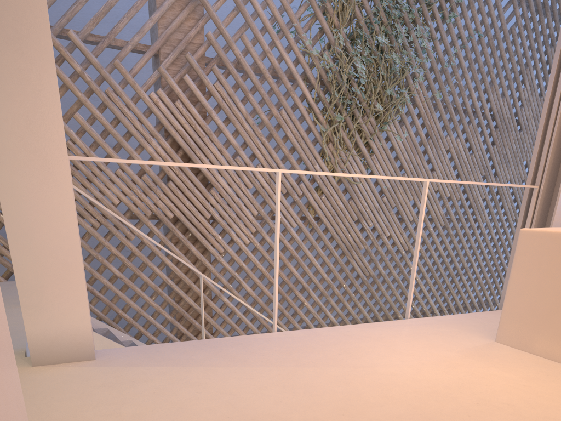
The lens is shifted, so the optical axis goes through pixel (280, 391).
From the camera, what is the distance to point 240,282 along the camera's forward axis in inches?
113

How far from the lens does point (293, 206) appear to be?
2.94 metres

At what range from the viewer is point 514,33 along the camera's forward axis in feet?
11.0

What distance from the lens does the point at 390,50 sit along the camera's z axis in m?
2.91

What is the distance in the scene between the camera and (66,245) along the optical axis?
1.07 metres

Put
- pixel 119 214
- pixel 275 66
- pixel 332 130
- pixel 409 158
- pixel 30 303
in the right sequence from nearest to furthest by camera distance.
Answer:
pixel 30 303
pixel 119 214
pixel 275 66
pixel 332 130
pixel 409 158

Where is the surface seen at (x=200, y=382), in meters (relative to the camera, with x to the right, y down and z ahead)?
(-0.19, -0.02, 1.07)

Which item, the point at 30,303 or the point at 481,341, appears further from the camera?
the point at 481,341

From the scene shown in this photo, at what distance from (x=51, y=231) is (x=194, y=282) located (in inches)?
69.8

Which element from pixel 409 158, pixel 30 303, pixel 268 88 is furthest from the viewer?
pixel 268 88

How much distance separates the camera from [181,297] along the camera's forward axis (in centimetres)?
271

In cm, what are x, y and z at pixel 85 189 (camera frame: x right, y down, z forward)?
(-97, -100, 224)

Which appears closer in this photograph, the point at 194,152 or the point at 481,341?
the point at 481,341

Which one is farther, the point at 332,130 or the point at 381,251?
the point at 381,251

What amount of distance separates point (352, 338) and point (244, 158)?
1.70 m

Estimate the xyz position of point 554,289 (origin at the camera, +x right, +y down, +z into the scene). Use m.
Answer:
(0.77, -0.29, 1.27)

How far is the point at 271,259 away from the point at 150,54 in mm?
1214

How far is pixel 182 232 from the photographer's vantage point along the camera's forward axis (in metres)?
2.65

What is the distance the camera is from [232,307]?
2.89m

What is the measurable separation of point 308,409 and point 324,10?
280 cm

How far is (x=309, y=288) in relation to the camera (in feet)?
10.4

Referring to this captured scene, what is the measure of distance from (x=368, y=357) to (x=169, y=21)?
2162 millimetres

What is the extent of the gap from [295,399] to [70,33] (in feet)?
6.96
